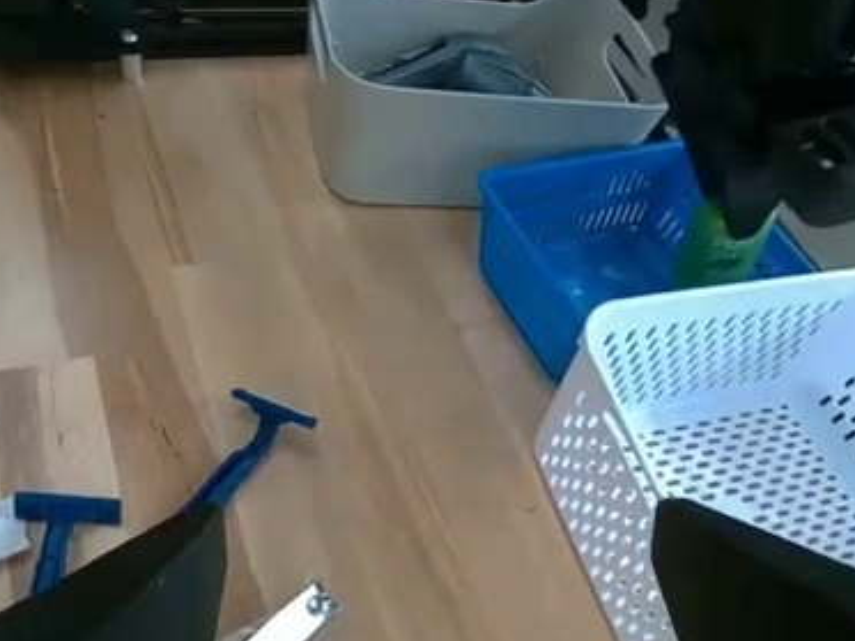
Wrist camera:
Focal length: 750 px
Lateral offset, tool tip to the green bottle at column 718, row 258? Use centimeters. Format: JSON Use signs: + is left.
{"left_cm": -14.6}
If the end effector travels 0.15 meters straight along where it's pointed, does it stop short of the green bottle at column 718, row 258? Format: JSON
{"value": true}
